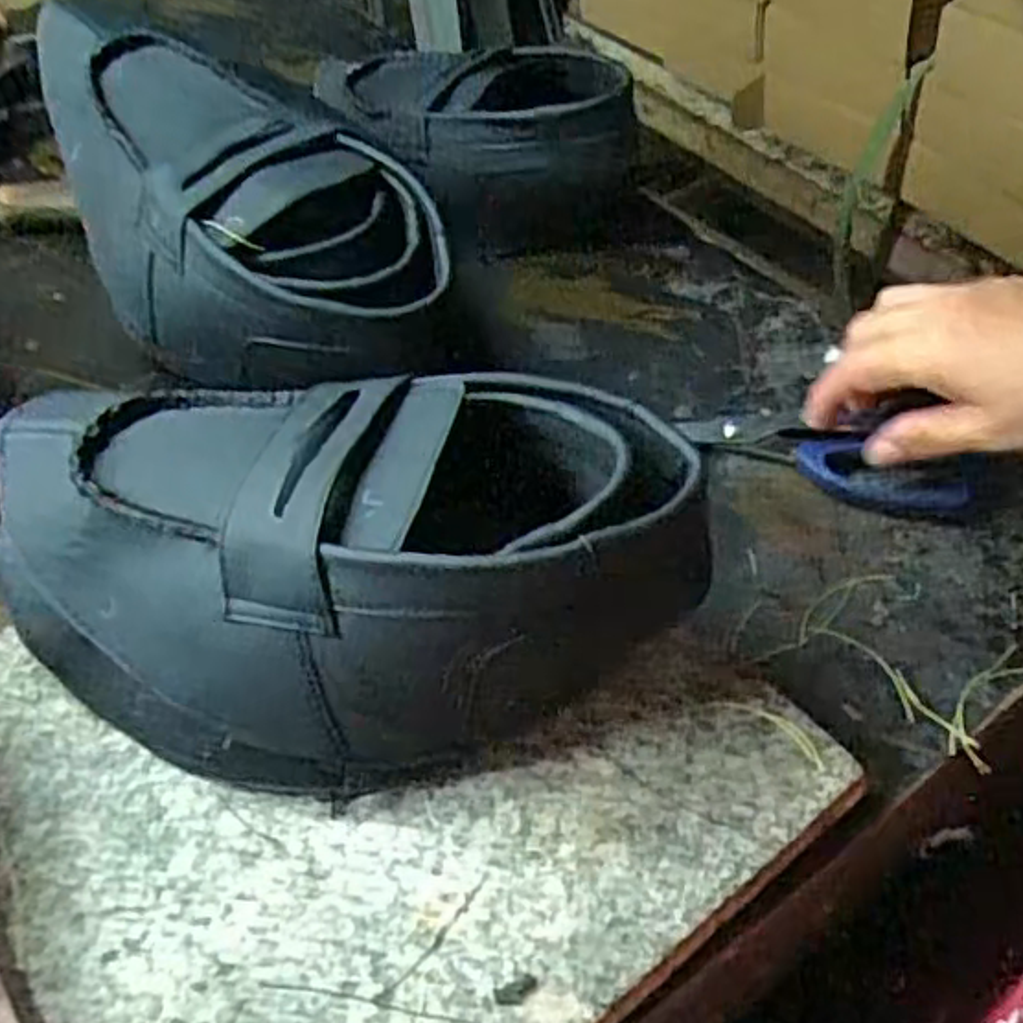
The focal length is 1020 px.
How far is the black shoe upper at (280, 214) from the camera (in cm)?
51.8
